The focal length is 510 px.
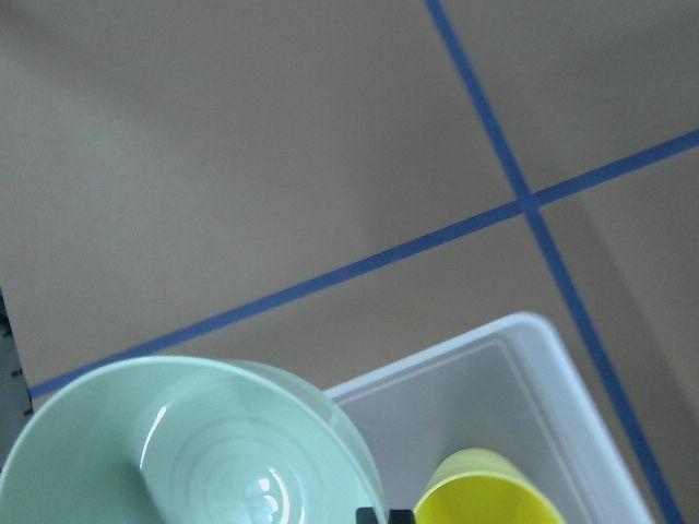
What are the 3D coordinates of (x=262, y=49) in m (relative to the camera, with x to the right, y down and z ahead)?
(-0.065, -0.159, 0.375)

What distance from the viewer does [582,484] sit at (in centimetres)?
30.6

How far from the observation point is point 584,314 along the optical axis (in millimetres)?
317

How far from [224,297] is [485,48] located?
24.9 cm

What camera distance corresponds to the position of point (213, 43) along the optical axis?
0.383 m

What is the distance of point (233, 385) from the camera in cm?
19.0

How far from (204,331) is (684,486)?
1.048 feet

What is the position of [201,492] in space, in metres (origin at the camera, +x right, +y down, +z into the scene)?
(-0.057, 0.088, 0.196)

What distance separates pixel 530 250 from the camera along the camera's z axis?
327 millimetres

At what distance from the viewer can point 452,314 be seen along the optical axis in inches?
13.08

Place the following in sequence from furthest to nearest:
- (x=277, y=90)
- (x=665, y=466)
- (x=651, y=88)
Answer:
(x=277, y=90)
(x=651, y=88)
(x=665, y=466)

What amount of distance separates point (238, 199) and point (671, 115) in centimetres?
29.1

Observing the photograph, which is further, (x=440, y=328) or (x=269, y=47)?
(x=269, y=47)

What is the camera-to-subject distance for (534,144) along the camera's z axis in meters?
0.332

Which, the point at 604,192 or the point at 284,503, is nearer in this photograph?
the point at 284,503

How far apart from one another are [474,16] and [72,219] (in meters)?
0.332

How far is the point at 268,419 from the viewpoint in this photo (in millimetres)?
190

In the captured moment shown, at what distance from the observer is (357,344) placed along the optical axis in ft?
1.122

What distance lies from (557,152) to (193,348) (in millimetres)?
282

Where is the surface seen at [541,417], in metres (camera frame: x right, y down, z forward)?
(0.118, 0.094, 0.314)

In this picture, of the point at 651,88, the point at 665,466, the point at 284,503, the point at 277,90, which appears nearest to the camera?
the point at 284,503

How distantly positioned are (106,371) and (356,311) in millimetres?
193

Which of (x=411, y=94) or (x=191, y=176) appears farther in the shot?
(x=191, y=176)
